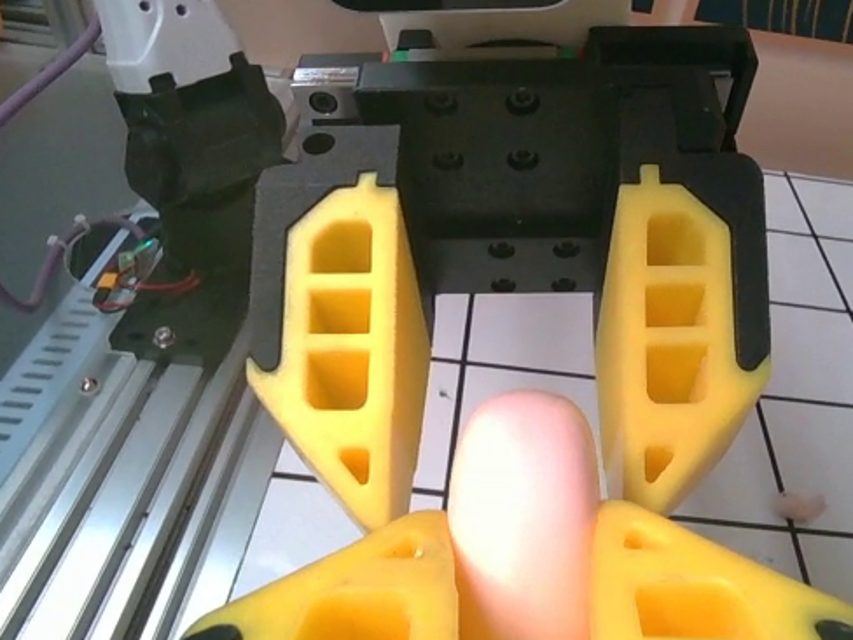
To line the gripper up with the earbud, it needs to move 16.8 centimeters to the right.
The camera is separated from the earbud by 39.9 centimeters.
